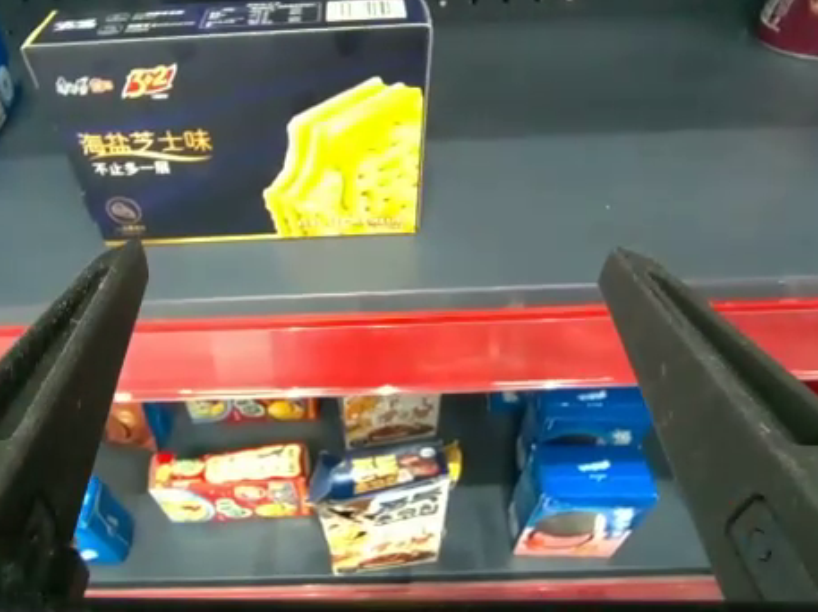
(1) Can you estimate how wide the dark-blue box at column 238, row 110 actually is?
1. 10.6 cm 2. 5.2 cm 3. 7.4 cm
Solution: 1
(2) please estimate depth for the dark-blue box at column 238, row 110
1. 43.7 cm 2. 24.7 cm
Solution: 2
